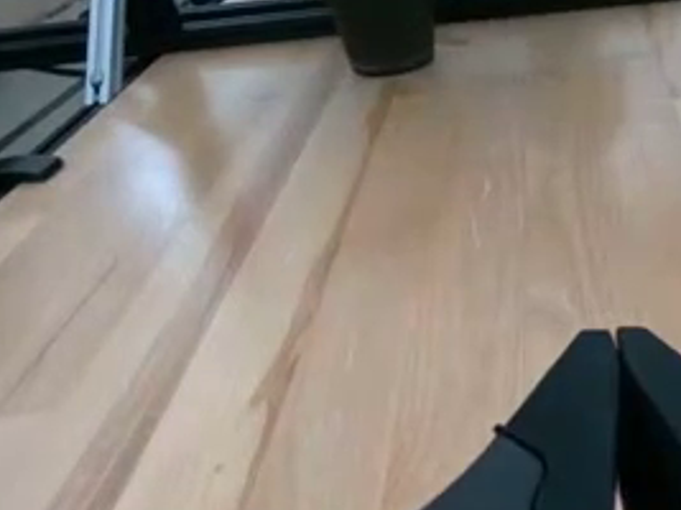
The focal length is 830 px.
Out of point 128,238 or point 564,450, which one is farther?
point 128,238

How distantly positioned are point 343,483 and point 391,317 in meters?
0.091

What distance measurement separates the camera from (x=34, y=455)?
0.341 m

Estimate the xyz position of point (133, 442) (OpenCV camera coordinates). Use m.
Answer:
(-0.074, 0.069, 0.333)

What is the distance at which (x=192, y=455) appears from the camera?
319 millimetres

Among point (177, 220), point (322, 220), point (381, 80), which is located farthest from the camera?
point (381, 80)

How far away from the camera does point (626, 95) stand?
19.92 inches

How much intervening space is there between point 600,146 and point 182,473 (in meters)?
0.284

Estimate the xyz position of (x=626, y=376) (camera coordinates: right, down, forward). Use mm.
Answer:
(30, 13, 84)

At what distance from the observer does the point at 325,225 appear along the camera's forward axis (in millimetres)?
445

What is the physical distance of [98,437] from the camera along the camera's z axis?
34.1 cm

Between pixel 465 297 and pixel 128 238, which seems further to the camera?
pixel 128 238

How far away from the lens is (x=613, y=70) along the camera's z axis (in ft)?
1.795

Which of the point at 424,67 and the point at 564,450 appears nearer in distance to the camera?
the point at 564,450

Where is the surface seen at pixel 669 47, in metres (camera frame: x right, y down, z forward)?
(0.240, -0.153, 0.564)

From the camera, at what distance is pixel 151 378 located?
365mm

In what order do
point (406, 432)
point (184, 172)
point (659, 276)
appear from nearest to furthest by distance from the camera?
point (406, 432) < point (659, 276) < point (184, 172)

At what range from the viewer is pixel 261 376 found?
34.8cm

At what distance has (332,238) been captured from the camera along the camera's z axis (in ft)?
1.411

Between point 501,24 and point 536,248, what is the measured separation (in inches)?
13.83

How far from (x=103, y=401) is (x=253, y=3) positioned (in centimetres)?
52.1

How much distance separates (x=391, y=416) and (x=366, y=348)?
0.149ft

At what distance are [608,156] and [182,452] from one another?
269 mm
